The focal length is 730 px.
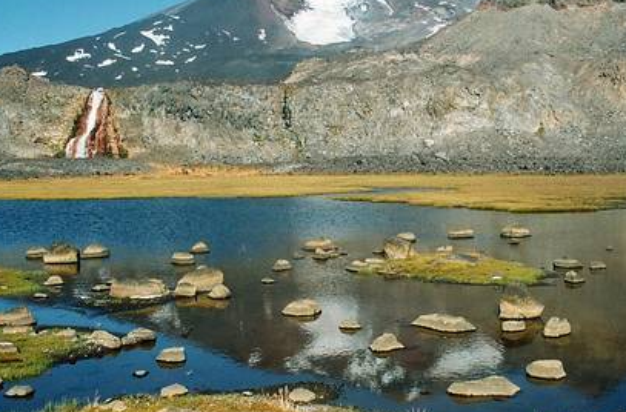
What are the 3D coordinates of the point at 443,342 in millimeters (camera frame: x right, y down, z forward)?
(6162, 6420, 34297)

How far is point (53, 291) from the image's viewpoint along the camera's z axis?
48.6 meters

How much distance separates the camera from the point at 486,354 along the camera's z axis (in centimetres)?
3205

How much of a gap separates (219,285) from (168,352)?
13.5 meters

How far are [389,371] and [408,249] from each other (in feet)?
84.6

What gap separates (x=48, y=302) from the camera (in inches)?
1791

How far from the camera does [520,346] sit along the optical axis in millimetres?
33153

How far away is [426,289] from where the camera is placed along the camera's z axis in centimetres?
4574

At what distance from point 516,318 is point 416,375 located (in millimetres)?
10228

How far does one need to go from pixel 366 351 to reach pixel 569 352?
29.7ft

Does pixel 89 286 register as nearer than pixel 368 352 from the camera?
No

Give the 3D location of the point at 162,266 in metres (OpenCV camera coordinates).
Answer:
(-11.38, 4.62, 56.95)

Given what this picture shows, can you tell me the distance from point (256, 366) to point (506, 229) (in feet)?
133

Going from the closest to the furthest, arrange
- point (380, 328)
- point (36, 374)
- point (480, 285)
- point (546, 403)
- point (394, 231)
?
point (546, 403), point (36, 374), point (380, 328), point (480, 285), point (394, 231)

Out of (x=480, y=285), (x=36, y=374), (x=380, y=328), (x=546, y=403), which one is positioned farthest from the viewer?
(x=480, y=285)

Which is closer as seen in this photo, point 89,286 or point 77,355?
point 77,355

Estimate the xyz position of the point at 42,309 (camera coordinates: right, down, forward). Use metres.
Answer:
(-15.40, 5.94, 43.43)

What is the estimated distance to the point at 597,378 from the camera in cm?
2835

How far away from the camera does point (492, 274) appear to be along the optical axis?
48603 millimetres

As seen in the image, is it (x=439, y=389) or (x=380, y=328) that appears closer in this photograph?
(x=439, y=389)

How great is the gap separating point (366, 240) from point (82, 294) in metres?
27.3

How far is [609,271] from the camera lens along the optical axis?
50594 mm

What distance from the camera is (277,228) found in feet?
253
